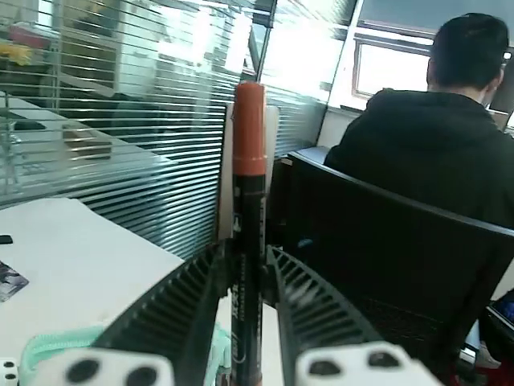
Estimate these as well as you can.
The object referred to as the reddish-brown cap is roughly 1.2 in long.
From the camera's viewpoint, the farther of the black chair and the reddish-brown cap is the black chair.
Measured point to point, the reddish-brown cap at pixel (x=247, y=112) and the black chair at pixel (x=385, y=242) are 26.0 in apart.
